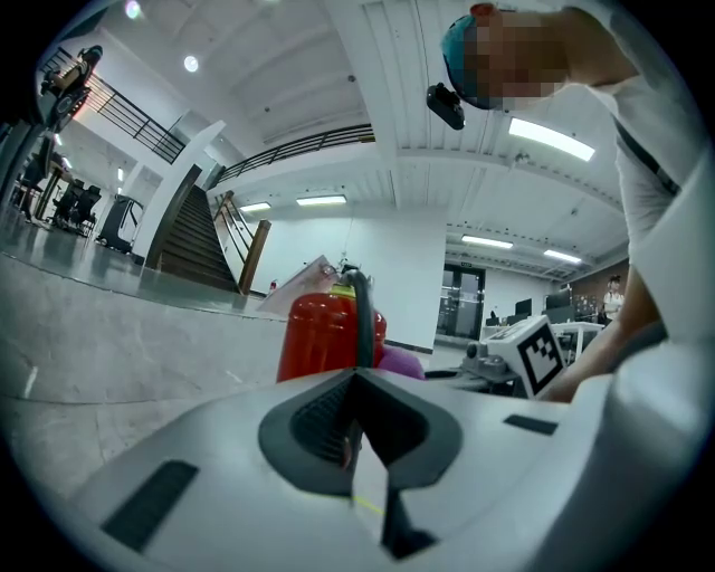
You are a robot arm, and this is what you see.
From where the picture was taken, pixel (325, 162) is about 94.5 inches away.
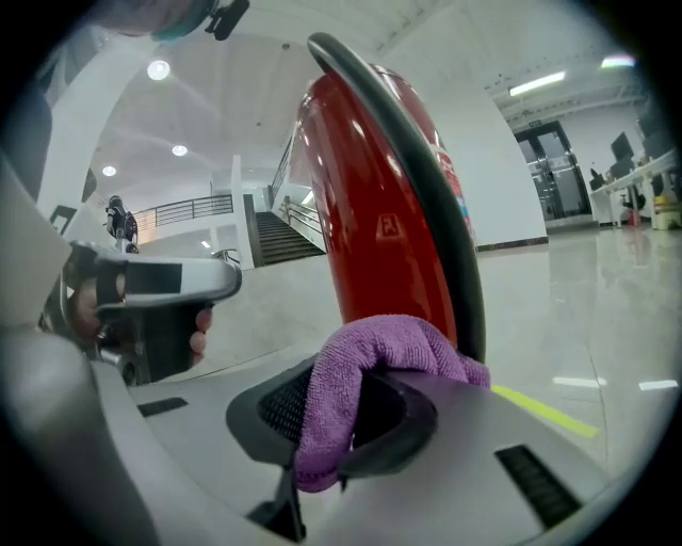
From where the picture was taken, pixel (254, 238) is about 83.5 inches away.
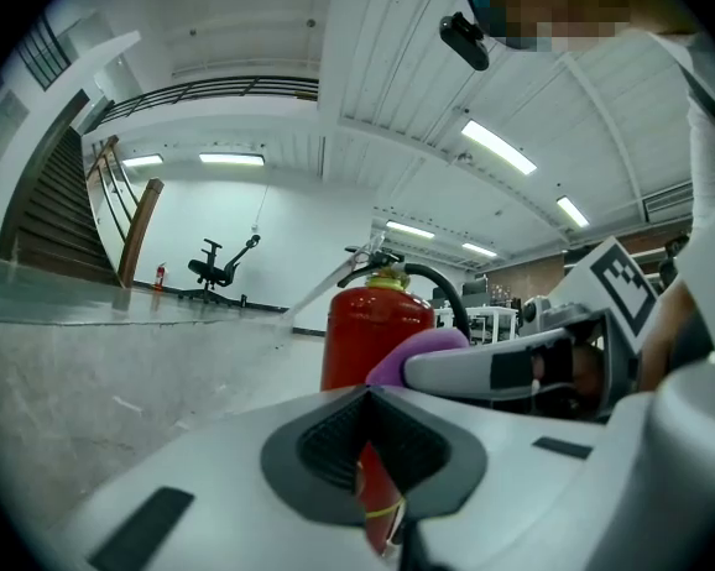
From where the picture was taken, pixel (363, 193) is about 130.9 inches away.
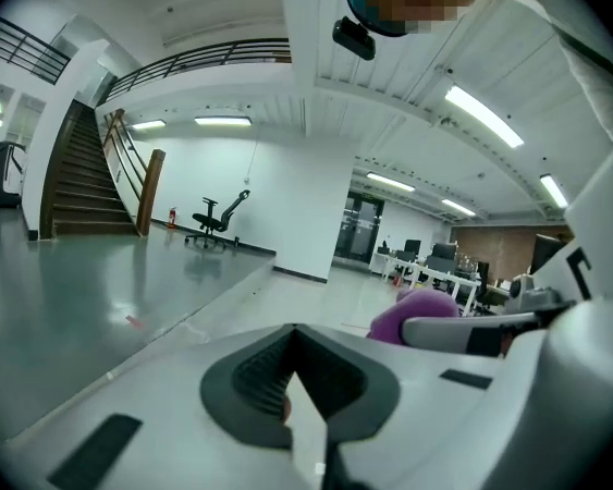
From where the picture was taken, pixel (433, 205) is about 171.9 inches away.
